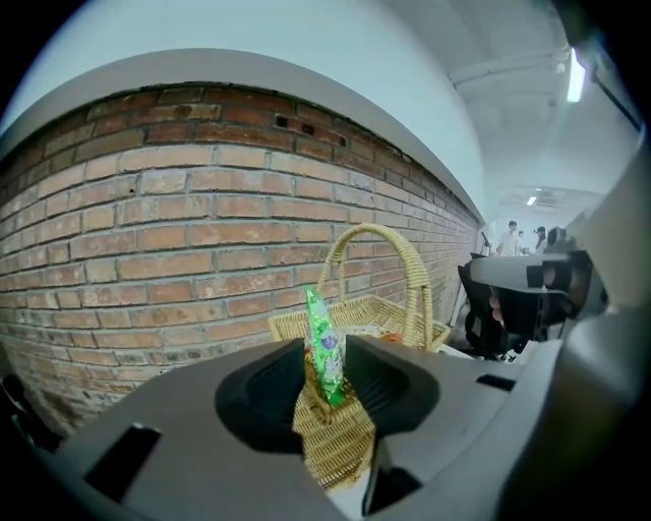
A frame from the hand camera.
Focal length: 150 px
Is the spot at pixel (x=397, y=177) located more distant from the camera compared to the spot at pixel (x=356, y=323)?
yes
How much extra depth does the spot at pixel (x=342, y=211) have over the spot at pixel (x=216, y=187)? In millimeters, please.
178
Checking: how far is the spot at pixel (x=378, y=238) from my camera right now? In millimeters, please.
556
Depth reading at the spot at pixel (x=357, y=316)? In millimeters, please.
263
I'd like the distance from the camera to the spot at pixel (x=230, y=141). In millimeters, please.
262
